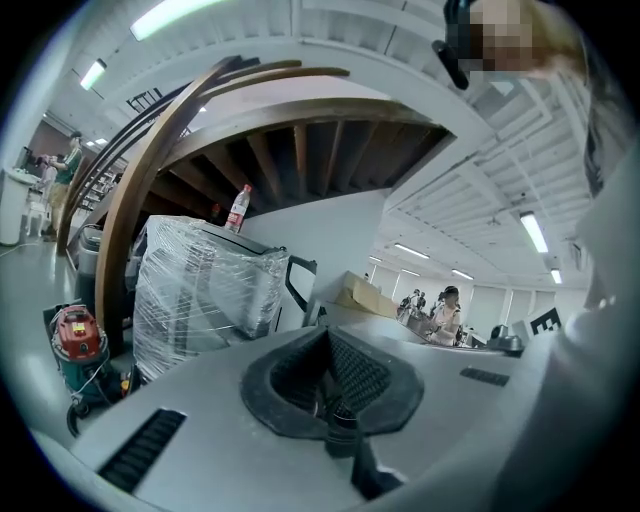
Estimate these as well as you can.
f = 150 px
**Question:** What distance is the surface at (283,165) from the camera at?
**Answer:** Roughly 46.1 in.

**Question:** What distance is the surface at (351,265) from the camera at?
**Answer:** Roughly 79.4 in.

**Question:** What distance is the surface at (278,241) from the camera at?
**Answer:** Roughly 73.3 in.

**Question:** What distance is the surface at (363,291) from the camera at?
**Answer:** Roughly 56.3 in.

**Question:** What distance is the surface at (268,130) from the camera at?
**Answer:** Roughly 27.0 in.

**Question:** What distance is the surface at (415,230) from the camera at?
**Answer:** Roughly 125.3 in.

